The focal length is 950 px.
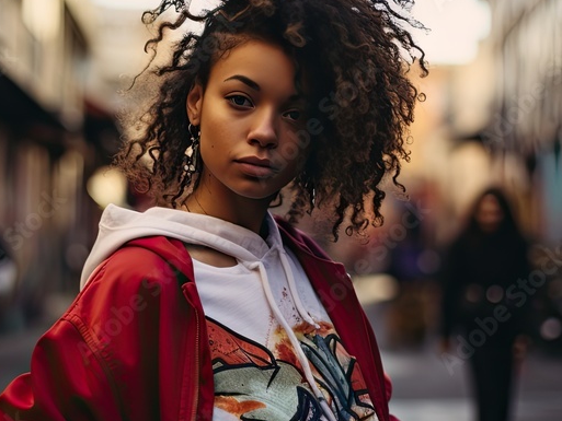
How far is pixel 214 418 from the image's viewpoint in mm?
1505

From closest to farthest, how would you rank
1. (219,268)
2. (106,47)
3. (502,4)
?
(219,268) → (502,4) → (106,47)

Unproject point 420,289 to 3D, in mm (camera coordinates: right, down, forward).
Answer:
(2167, 1233, 14931)

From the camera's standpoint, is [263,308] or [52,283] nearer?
[263,308]

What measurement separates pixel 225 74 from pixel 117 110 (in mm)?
548

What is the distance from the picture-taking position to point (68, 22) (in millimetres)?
24699

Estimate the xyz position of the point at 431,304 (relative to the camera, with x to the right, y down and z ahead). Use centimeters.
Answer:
(295, 186, 1881)

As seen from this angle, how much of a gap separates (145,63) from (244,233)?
509 millimetres

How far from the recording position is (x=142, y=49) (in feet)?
6.73

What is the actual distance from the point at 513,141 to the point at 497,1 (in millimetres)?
5455

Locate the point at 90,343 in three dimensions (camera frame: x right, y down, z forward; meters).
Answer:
(-0.29, 0.20, 1.43)

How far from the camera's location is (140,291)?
1.48m

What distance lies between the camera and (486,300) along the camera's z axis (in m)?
6.37

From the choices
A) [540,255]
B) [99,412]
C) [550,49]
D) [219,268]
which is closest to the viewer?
[99,412]

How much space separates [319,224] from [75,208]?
85.7 feet

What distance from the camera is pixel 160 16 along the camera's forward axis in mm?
1957

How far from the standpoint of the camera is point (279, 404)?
5.09ft

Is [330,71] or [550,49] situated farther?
[550,49]

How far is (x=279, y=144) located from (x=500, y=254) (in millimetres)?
5162

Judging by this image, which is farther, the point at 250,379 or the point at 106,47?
the point at 106,47

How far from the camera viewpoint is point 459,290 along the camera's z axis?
6.61m

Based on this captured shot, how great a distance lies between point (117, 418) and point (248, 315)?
1.01 feet

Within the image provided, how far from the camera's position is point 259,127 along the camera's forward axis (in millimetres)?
1644
